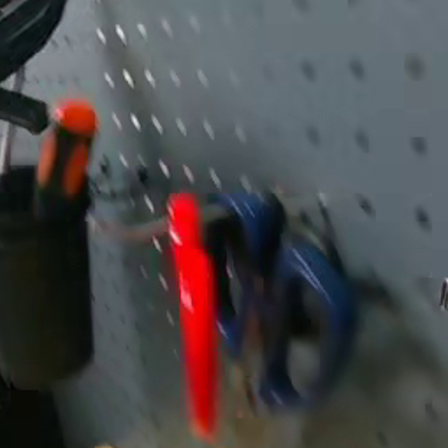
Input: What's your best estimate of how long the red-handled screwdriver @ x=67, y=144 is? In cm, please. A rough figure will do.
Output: 6 cm
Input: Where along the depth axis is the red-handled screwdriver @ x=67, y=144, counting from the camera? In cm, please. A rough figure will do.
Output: 34 cm
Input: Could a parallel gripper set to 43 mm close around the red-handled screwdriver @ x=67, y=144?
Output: yes
